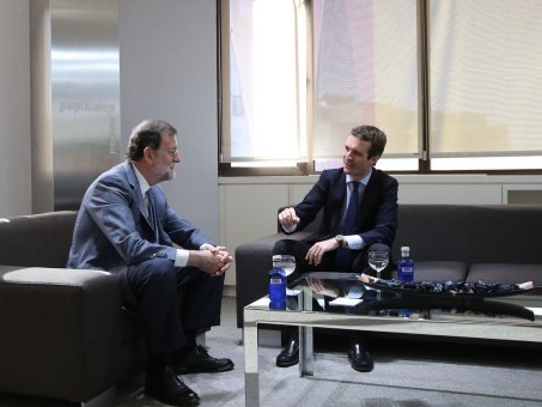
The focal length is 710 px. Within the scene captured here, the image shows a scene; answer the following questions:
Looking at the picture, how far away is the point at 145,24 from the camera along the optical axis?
493 centimetres

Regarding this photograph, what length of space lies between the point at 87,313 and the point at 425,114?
9.76 ft

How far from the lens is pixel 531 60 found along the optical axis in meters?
4.48

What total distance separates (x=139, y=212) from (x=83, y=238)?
0.26 meters

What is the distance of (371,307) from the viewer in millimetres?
2453

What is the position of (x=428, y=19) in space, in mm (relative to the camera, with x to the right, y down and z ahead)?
(1050, -1221, 4709)

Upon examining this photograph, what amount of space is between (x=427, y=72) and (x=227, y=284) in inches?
79.6

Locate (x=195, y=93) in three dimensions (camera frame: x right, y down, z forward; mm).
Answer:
(-534, -776, 5049)

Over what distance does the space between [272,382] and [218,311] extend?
416 mm

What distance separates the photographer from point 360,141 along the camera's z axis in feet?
11.6

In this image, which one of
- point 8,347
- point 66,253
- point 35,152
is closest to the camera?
point 8,347

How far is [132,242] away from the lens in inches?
112

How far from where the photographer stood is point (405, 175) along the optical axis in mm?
4614

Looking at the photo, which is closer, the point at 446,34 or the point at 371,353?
the point at 371,353

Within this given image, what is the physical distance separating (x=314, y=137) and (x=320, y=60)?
1.76 ft

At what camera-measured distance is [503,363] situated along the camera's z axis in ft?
10.7

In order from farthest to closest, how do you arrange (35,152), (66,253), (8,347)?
(35,152), (66,253), (8,347)

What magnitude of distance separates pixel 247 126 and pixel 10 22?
1.74 m

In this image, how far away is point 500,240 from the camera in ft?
12.8

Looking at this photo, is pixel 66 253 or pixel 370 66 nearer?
pixel 66 253

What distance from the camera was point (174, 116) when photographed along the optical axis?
197 inches

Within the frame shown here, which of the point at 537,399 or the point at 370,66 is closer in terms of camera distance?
the point at 537,399

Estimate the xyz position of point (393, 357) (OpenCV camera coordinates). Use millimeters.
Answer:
(583, 734, 3387)
